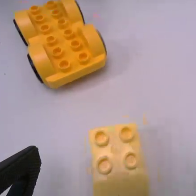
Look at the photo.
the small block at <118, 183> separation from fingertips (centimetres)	1.6
